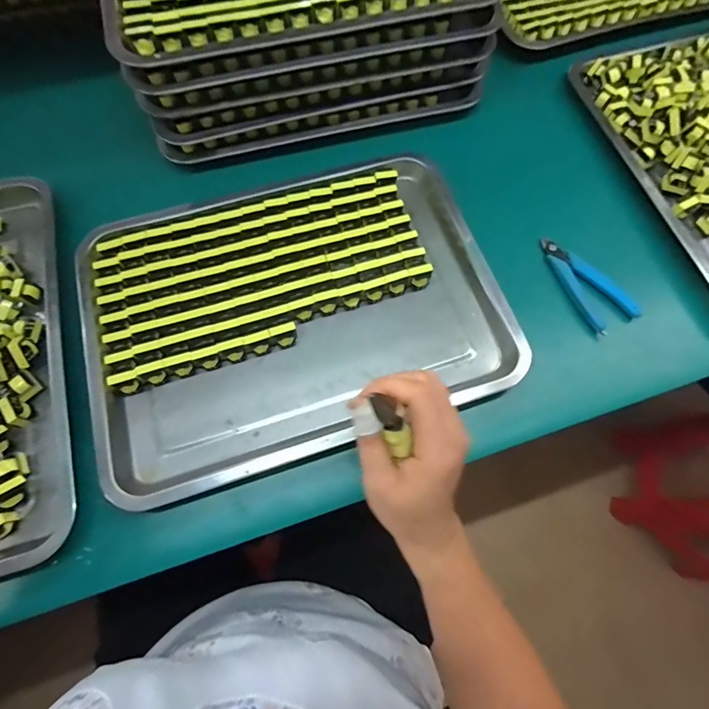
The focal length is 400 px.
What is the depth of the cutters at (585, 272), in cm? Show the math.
Endpoints: (552, 241), (627, 319)
Physical span ~ 11.3 cm
Apparent span = sqrt((627 - 552)**2 + (319 - 241)**2) = 108 px
Distance from the camera = focal length * physical span / apparent span = 400 * 11.3 / 108 = 41.9 cm
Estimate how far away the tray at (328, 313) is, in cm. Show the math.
Endpoints: (92, 435), (505, 294)
Physical span ~ 43.2 cm
Apparent span = sqrt((505 - 92)**2 + (435 - 294)**2) = 436 px
Distance from the camera = focal length * physical span / apparent span = 400 * 43.2 / 436 = 39.6 cm
